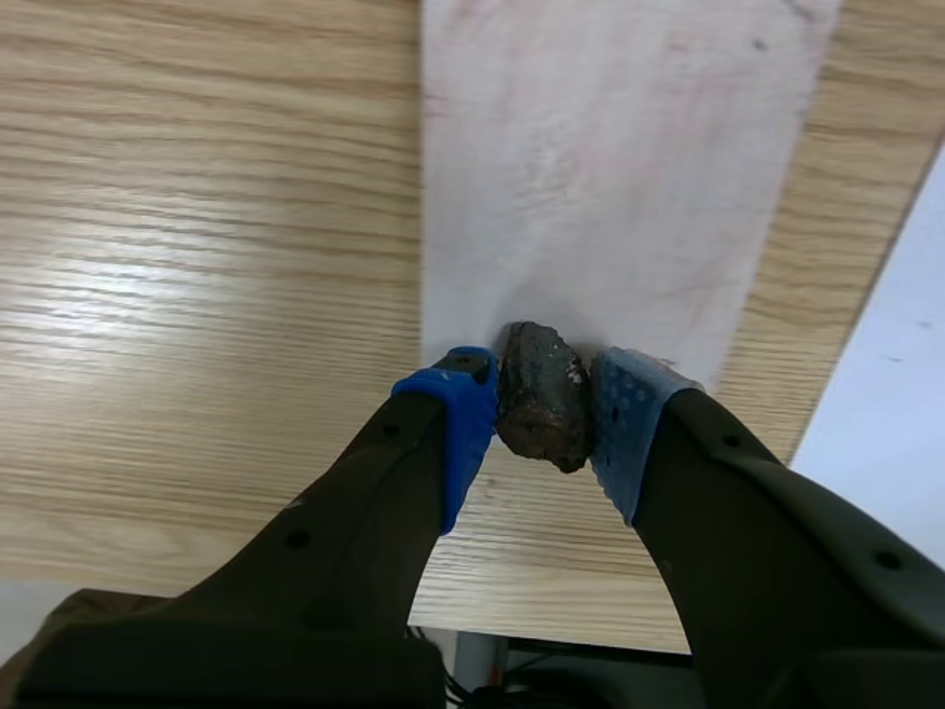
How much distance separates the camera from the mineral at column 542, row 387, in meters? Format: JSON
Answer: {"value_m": 0.126}
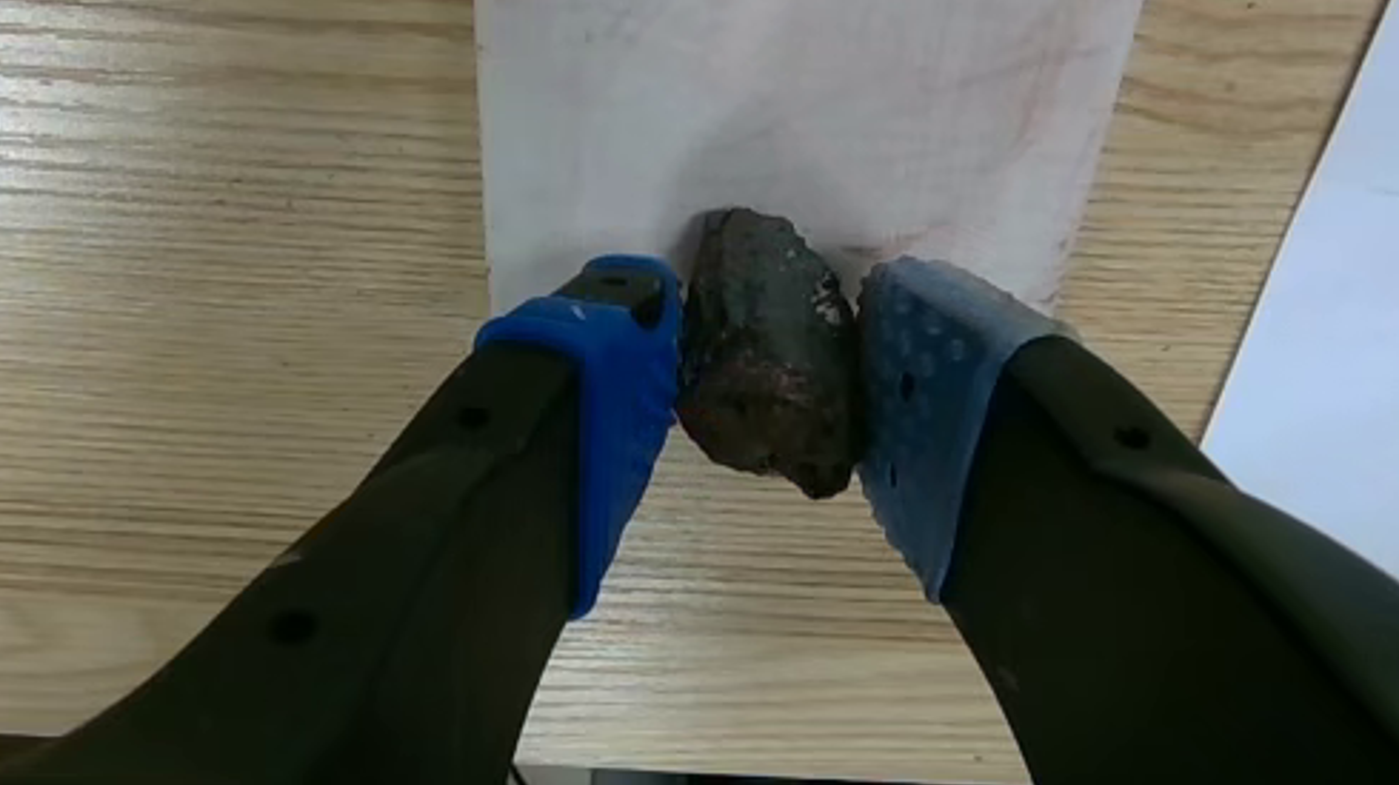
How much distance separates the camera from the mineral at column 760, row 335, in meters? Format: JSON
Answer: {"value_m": 0.123}
